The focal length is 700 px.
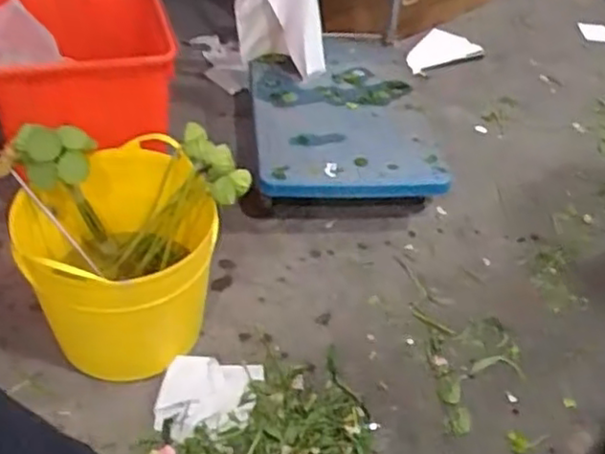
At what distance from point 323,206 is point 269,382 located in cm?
76.8

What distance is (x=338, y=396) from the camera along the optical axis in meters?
1.768

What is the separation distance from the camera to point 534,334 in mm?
2209

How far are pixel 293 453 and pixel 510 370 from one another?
0.664 meters

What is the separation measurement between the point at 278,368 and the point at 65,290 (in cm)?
61.7

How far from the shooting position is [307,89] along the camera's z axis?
2473 millimetres

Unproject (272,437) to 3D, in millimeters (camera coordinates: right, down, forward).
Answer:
(-72, 503, 1673)

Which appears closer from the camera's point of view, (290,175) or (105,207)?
(105,207)

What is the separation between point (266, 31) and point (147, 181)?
0.951 m

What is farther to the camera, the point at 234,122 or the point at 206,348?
the point at 234,122

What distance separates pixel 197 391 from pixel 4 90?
0.894 metres

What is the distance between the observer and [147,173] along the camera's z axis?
178.0 centimetres

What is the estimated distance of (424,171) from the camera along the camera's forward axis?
216.7 cm

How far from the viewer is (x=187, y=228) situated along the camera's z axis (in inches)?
70.84

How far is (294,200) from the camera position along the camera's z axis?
223.5cm

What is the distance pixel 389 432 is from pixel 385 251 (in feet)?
2.290

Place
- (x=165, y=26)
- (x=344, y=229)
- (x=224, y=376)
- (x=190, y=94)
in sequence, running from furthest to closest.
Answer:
1. (x=190, y=94)
2. (x=344, y=229)
3. (x=165, y=26)
4. (x=224, y=376)

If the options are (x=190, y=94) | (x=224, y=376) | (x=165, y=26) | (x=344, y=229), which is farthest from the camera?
(x=190, y=94)

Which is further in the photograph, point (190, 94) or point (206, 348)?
point (190, 94)

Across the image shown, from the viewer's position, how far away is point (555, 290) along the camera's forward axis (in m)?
2.214

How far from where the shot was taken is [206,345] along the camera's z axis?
73.25 inches

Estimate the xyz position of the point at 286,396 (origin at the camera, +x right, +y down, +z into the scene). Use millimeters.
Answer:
(-40, 428, 1769)

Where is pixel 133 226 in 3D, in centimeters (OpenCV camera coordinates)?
(-44.8, -0.1, 186.9)
